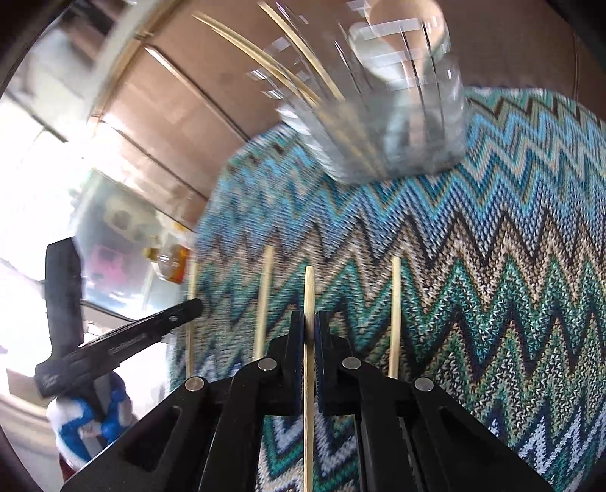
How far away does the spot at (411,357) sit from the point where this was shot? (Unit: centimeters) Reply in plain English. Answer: The spot at (411,357) appears at a camera distance of 13.1 cm.
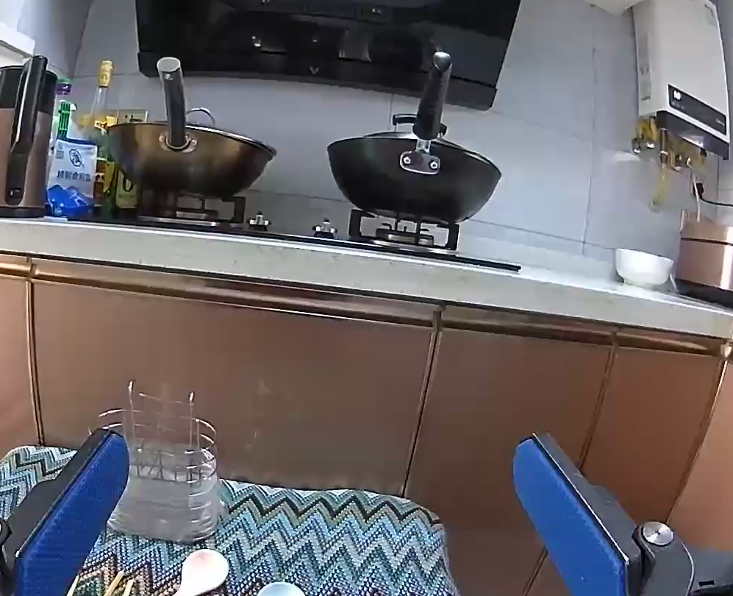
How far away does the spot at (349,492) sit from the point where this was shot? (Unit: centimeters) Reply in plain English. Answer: The spot at (349,492) appears at a camera distance of 58.4 cm.
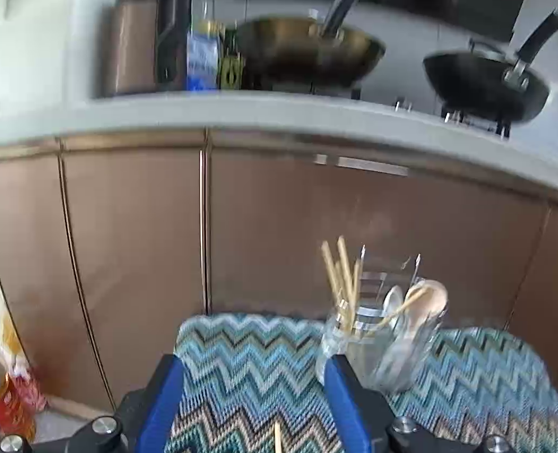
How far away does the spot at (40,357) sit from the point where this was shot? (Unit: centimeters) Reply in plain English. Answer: The spot at (40,357) appears at a camera distance of 61.9 cm.
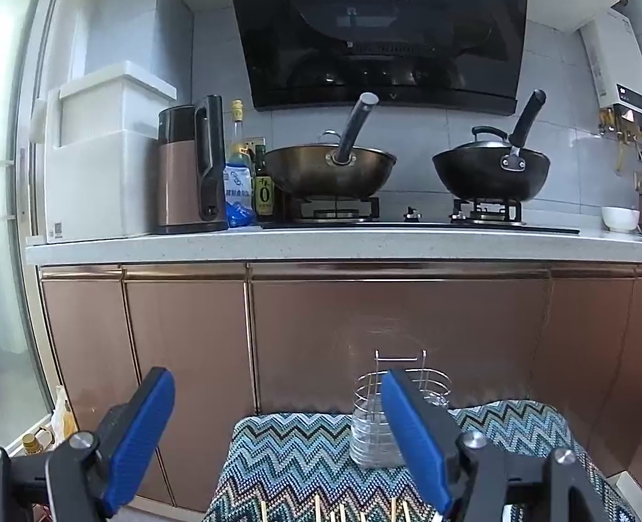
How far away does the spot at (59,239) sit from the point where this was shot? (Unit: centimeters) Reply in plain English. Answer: The spot at (59,239) appears at a camera distance of 57.8 cm.
